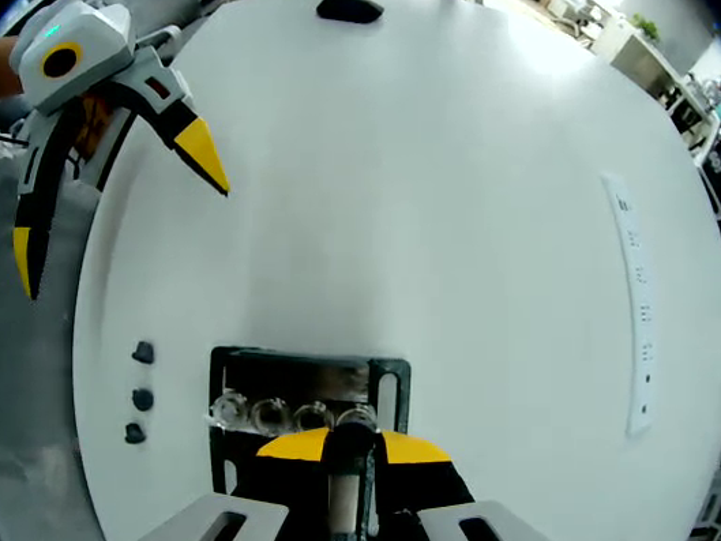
Input: From where this photo was taken, how far away is the vise at pixel column 226, row 374? Reply in plain English.
Output: About 140 mm from the camera.
Input: From where this photo was taken, how far away is the vials at pixel column 267, row 414? Reply in plain English.
Output: About 128 mm from the camera.
Input: From where this photo was taken, how far away is point column 541, row 408? Reply in plain English.
Output: About 179 mm from the camera.
Input: From where this photo was taken, how far away is point column 266, row 154? Reply in plain English.
Output: About 228 mm from the camera.
Input: From where this photo was taken, how far away is point column 248, row 416? Reply in plain English.
Output: About 128 mm from the camera.
Input: From where this photo was taken, how far away is point column 361, row 278? Reply in plain English.
Output: About 201 mm from the camera.
